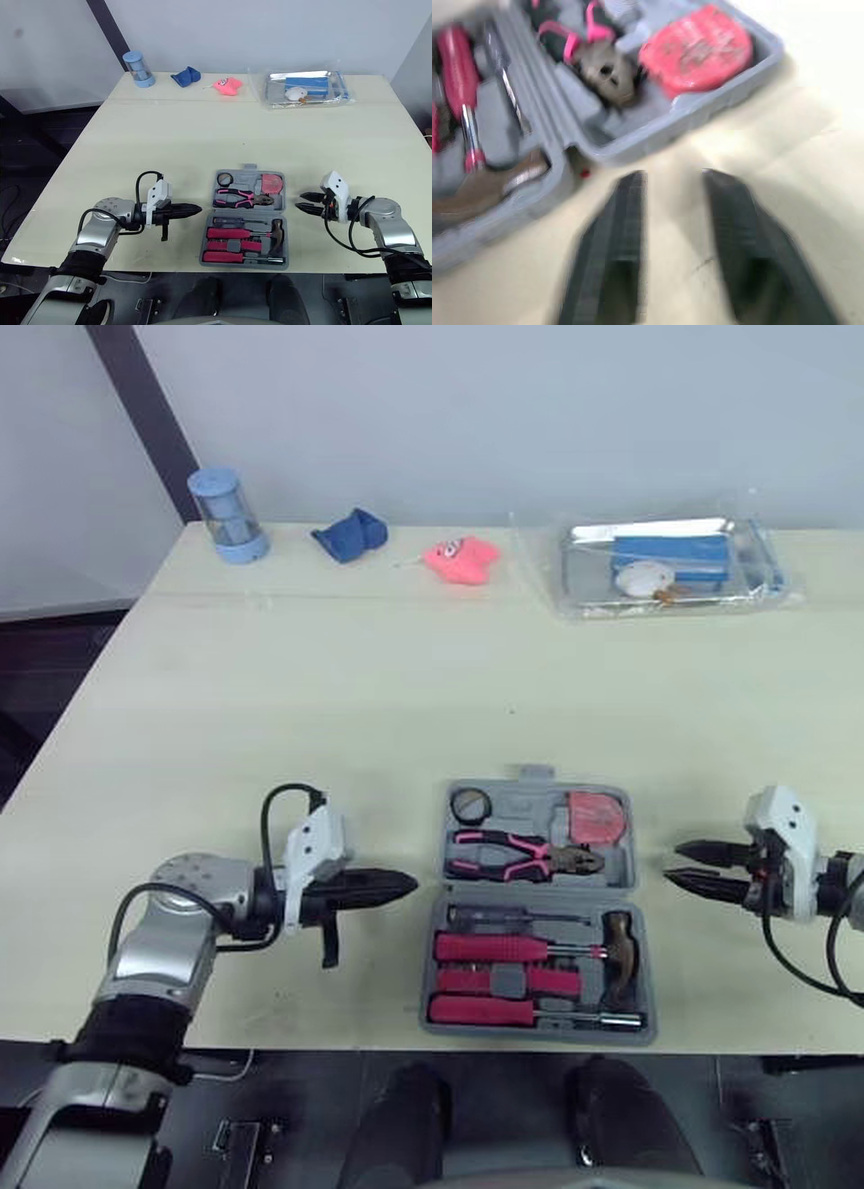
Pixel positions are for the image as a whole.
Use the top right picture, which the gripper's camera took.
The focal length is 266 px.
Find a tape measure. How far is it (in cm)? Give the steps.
Pixel: (695, 50)
Opposite edges: (658, 80), (739, 24)
Size in the image = sqrt((739 - 658)**2 + (80 - 24)**2) = 98 px
True size ~ 5.7 cm
Depth = focal length * true size / size in the image = 266 * 5.7 / 98 = 15.5 cm
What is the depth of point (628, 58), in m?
0.164
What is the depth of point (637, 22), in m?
0.177
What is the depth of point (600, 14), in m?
0.185
